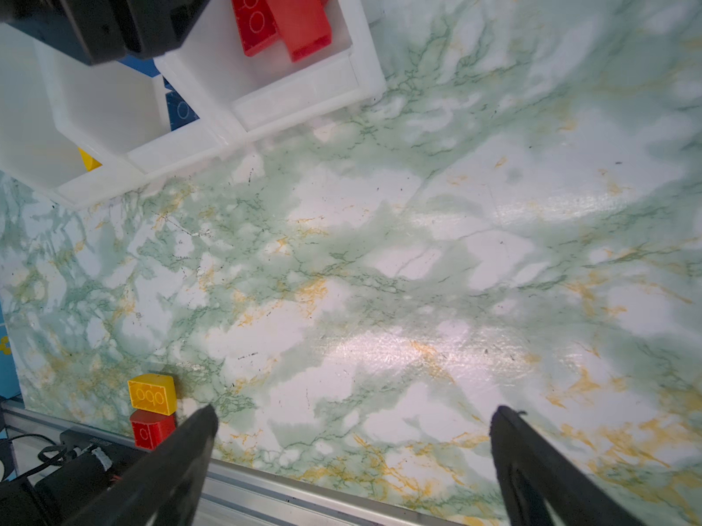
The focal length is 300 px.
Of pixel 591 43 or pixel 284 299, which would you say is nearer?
pixel 591 43

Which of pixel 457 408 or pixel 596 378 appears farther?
pixel 457 408

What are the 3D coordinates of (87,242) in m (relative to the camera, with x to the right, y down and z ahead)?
(-0.334, -0.025, 0.372)

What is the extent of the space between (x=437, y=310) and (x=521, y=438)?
0.139m

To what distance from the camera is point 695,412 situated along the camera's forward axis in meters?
0.171

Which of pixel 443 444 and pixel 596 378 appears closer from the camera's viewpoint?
pixel 596 378

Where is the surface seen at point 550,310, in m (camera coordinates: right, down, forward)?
(0.128, 0.028, 0.190)

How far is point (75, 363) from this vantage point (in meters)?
0.427

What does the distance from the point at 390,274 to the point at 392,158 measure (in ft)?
0.265

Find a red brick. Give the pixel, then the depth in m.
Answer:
(152, 431), 0.339 m

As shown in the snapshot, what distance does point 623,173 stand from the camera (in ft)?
0.546

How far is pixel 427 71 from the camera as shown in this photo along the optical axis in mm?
196

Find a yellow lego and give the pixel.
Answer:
(88,160)

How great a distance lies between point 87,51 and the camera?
0.102 meters

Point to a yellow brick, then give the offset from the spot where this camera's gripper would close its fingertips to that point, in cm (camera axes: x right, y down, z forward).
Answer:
[151, 394], offset (-22.3, 9.0, 23.7)

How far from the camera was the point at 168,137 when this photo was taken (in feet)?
0.763

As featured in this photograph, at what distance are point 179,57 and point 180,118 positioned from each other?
0.086m

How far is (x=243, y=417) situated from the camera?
31.2 centimetres

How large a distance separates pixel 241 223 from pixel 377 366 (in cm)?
17.2

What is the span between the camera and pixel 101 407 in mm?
417
